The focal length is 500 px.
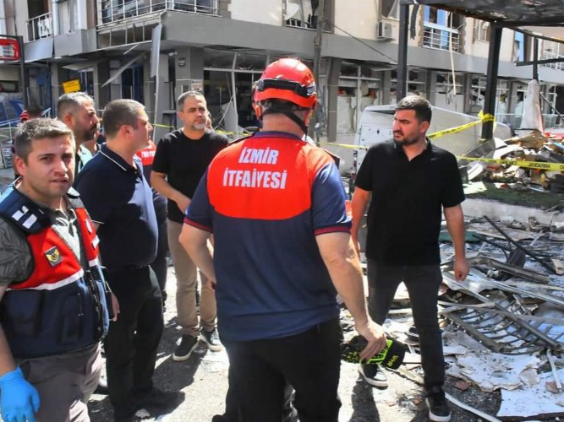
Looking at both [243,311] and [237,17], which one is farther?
[237,17]

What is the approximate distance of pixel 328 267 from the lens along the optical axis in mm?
1986

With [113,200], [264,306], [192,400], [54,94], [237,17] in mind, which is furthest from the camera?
[54,94]

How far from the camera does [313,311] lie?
6.78 ft

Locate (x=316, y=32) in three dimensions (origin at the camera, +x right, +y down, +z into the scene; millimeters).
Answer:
(1189, -6118, 17149)

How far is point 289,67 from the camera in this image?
209 cm

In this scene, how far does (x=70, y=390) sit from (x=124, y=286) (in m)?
0.97

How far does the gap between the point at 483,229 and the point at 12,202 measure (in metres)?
6.91

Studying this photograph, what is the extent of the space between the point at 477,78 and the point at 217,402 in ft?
84.3

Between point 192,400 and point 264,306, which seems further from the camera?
point 192,400

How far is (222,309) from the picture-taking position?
219 centimetres

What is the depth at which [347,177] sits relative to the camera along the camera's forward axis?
48.8ft

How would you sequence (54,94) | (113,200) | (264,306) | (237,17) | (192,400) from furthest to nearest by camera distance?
1. (54,94)
2. (237,17)
3. (192,400)
4. (113,200)
5. (264,306)

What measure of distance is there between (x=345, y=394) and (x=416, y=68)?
20.9 m

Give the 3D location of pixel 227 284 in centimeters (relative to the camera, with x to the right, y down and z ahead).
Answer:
(-24, 32, 216)

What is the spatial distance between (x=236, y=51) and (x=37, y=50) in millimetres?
9622

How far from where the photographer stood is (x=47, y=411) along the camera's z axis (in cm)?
210

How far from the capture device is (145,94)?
57.3 feet

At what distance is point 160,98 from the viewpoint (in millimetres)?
16077

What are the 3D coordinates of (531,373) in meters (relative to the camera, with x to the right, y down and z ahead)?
(1.82, 1.19, 3.63)

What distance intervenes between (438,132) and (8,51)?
709 inches

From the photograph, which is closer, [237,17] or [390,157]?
[390,157]

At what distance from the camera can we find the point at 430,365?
10.6 ft
